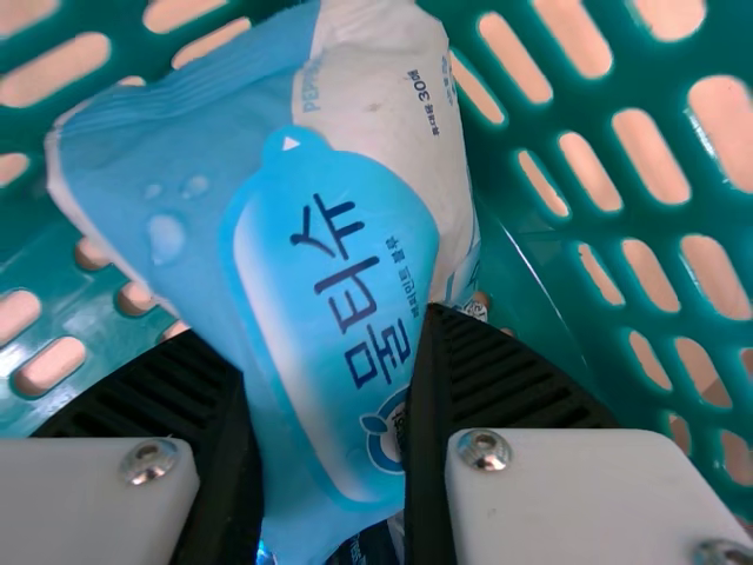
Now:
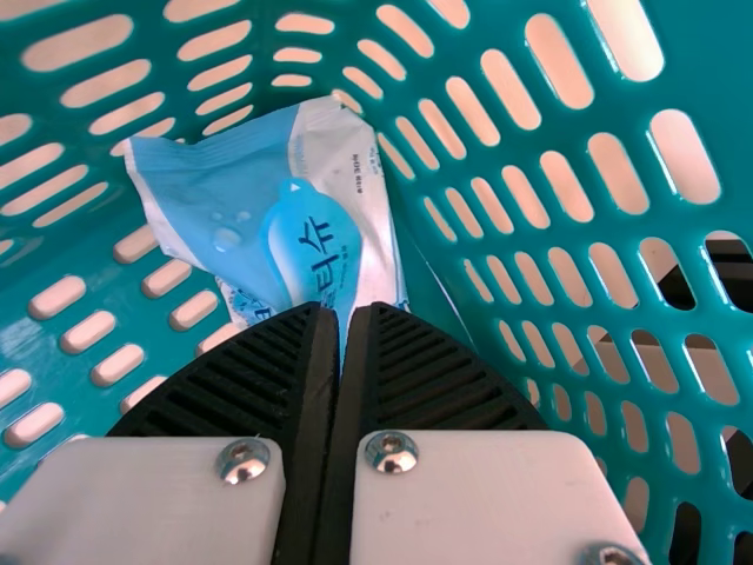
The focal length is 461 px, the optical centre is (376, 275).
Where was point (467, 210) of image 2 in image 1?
[598, 166]
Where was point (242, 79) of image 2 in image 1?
out of view
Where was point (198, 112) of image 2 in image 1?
[150, 24]
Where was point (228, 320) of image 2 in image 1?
hidden
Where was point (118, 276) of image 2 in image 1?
[84, 287]
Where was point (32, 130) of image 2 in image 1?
out of view
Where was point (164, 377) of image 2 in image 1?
hidden
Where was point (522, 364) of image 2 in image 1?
[665, 392]
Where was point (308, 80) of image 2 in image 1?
out of view
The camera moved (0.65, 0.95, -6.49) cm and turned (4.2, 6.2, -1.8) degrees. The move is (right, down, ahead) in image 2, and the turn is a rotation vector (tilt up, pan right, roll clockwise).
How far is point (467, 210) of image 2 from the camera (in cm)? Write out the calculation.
Same point in image 1: (598, 166)
Lens distortion: small
Corrected for the turn = (598, 166) rotated by (-4.2, -6.2, 1.8) degrees = (539, 211)
Disparity in x = 539 - 467 = 72 px
Pixels from centre = 539 - 376 = 163 px
Depth = (focal length × move right - pixels from centre × move ahead) / disparity = (461 × 0.65 - 163 × (-6.49)) / 72 = (299.65 - (-1057.87)) / 72 = 1357.52 / 72 = 18.9 cm
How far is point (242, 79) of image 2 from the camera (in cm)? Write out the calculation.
Same point in image 1: out of view, so can't triangulate
Estimated depth ≈ 15.1 cm
